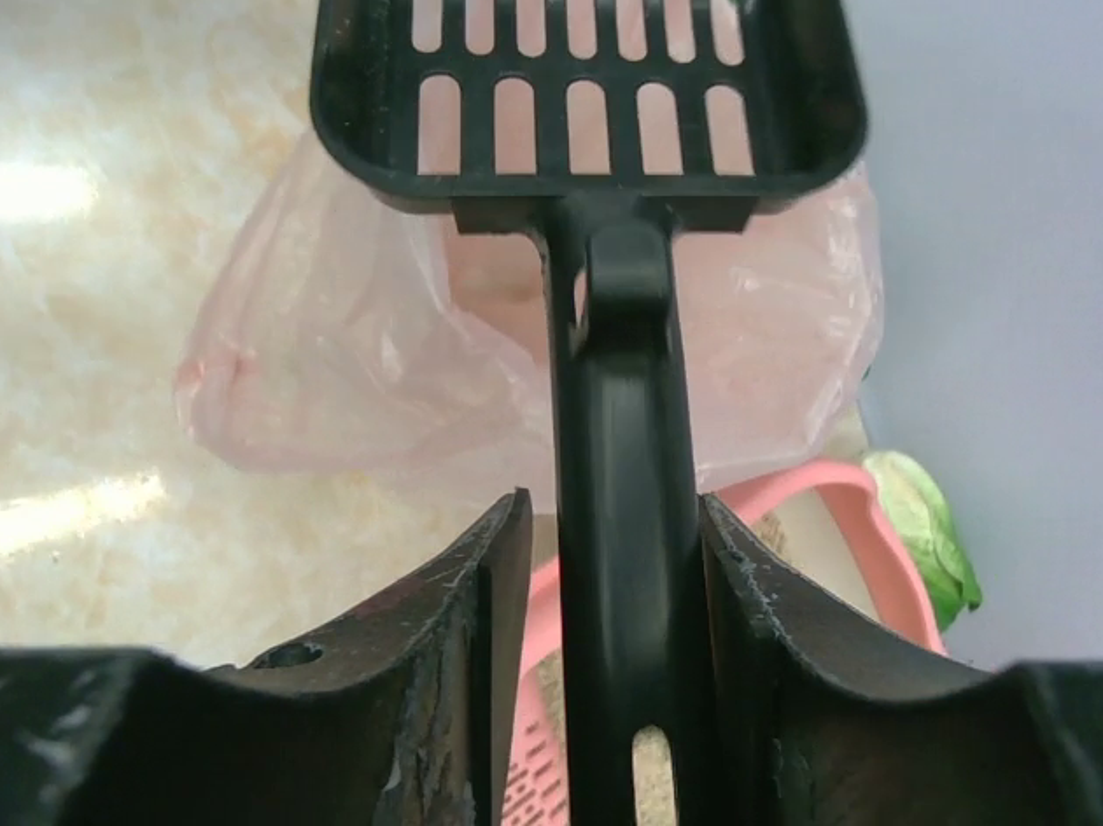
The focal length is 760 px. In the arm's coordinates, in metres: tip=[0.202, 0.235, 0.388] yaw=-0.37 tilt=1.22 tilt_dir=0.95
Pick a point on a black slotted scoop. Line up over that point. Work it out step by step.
Black slotted scoop: at (632, 39)
Where the gripper would land: (610, 515)
Error right in the image ≈ -0.004 m
Error up in the image ≈ 0.101 m
Image right, in the arm's axes = (cos(yaw), sin(yaw)) = (cos(-0.37), sin(-0.37)) = (0.932, -0.362)
Image up, in the arm's axes = (-sin(yaw), cos(yaw)) = (0.362, 0.932)
Move = error right × image right + error up × image up = -0.004 × (0.932, -0.362) + 0.101 × (0.362, 0.932) = (0.033, 0.096) m
Target = tip + move = (0.202, 0.235) + (0.033, 0.096) = (0.235, 0.331) m
Distance to move = √(0.033² + 0.096²) = 0.102 m
Lined up before moving (within 0.02 m)? 0.102 ≥ 0.02, so no
